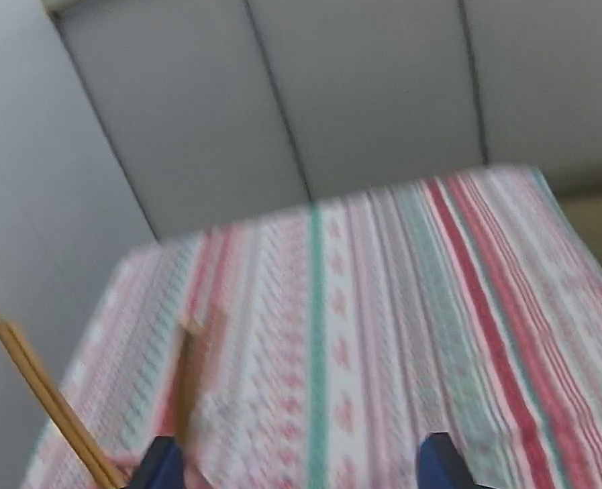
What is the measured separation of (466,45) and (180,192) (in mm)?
675

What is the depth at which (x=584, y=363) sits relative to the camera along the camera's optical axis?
0.304 metres

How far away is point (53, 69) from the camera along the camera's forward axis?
79.5cm

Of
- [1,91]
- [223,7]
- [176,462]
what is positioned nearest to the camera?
[176,462]

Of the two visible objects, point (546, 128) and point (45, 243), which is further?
point (546, 128)

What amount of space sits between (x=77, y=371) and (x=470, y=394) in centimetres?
42.8

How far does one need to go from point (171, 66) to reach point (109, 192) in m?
0.294

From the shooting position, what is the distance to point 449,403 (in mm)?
321

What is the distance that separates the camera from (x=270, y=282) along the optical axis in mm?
526

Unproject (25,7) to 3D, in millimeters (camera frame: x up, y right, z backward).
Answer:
(480, -527, -715)

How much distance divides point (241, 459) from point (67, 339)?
1.771 feet

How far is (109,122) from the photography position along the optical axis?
92.6 centimetres

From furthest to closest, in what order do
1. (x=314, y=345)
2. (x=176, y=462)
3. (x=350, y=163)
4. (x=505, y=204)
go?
1. (x=350, y=163)
2. (x=505, y=204)
3. (x=314, y=345)
4. (x=176, y=462)

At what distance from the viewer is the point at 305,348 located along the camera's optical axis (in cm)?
41.9

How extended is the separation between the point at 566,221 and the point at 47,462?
24.37 inches

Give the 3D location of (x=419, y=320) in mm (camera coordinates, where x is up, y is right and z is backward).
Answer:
(-66, 106, -405)

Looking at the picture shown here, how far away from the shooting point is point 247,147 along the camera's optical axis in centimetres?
95.5

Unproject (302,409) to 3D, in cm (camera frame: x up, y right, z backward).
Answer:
(-13.3, 0.1, -36.1)

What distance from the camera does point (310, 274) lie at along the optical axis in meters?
0.515

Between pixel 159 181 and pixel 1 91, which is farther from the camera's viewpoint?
pixel 159 181

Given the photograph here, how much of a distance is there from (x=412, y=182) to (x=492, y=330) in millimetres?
662

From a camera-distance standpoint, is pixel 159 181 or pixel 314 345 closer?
pixel 314 345

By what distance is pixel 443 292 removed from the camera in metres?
0.425
